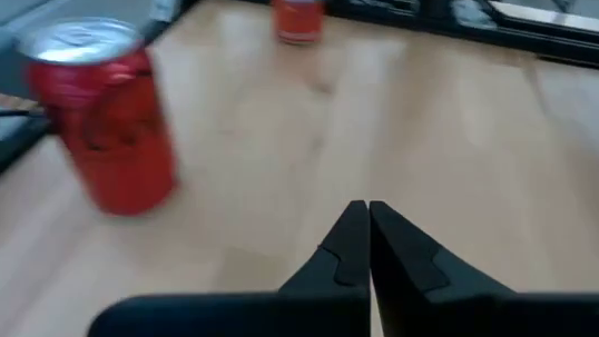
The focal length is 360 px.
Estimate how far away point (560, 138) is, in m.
0.38
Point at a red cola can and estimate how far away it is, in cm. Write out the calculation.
Pixel: (90, 71)
Opposite edges: (57, 133), (157, 94)
Apparent span = sqrt((157 - 57)**2 + (133 - 94)**2) = 107 px
Actual span ~ 5.9 cm
Distance from the camera = focal length * actual span / apparent span = 360 * 5.9 / 107 = 19.9 cm
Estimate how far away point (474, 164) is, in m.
0.34
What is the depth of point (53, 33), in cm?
19.6
